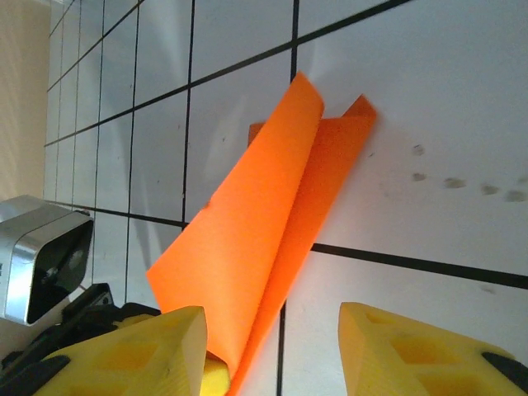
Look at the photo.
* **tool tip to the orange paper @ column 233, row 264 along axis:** 4.0 cm.
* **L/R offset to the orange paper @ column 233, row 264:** 1.4 cm to the left.
